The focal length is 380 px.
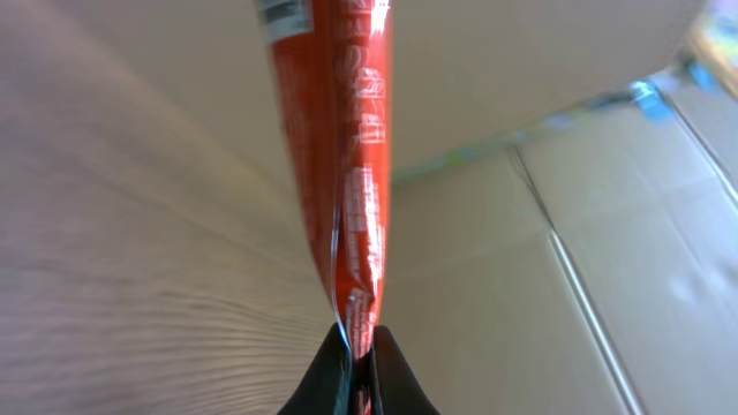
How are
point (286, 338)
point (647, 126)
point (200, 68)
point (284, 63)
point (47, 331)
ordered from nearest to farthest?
point (284, 63), point (47, 331), point (200, 68), point (286, 338), point (647, 126)

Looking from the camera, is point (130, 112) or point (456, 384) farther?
point (456, 384)

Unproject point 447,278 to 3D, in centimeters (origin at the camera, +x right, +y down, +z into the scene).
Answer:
(15.7, 13.8, 71.2)

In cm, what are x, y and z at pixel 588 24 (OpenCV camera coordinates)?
(32.6, -26.5, 54.1)

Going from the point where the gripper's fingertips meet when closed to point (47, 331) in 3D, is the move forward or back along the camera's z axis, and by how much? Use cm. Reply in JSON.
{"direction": "forward", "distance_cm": 13.3}

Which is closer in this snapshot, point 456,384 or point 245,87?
point 245,87

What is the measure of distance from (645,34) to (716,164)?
290 millimetres

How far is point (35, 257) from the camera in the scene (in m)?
0.236

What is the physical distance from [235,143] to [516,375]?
0.582 meters

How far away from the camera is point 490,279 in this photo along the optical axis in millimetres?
693

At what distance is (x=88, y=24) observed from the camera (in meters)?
0.349

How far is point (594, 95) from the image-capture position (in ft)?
2.324

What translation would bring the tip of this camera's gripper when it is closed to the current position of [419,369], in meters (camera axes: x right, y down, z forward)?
(0.095, 0.256, 0.568)

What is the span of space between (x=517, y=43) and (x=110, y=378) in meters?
0.600

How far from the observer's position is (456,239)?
2.422 feet

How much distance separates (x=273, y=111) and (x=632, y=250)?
64.9 centimetres

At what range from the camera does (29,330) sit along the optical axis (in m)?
0.219

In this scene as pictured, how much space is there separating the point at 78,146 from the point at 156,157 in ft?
0.263

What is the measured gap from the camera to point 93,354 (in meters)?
0.248

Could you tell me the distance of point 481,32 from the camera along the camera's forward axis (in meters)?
0.503

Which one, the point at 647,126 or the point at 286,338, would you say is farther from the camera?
the point at 647,126

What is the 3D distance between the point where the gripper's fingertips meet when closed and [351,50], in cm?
6.9

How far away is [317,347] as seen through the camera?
1.789 ft

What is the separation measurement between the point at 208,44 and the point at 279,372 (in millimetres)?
388

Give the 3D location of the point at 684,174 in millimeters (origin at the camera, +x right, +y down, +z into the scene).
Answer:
(585, -57, 680)

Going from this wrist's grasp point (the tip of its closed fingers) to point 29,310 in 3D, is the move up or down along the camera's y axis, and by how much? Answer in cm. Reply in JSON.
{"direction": "down", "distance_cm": 2.8}

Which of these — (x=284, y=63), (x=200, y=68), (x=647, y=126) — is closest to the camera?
(x=284, y=63)
